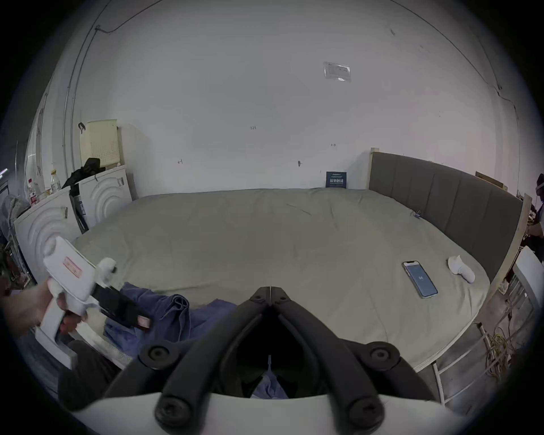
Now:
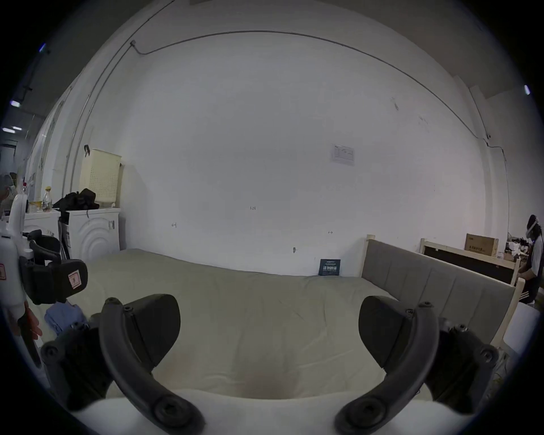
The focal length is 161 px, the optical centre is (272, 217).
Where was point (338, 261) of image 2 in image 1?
[344, 174]
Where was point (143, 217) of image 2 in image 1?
[149, 164]
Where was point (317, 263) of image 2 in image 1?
[323, 176]
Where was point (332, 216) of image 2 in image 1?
[333, 129]
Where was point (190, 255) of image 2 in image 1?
[200, 185]
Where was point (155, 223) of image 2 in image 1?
[162, 166]
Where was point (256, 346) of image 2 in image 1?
[265, 237]
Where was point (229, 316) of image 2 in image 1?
[239, 218]
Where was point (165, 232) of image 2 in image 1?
[172, 171]
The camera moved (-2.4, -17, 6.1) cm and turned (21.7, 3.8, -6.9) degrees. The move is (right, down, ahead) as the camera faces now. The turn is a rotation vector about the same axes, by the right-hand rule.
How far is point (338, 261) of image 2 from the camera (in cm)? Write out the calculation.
In image 1: (344, 174)
Lens distortion: too large to triangulate
Estimated depth: about 120.8 cm
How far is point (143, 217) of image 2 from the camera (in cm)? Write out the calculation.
In image 1: (149, 164)
Lens distortion: too large to triangulate
Estimated depth: about 113.7 cm
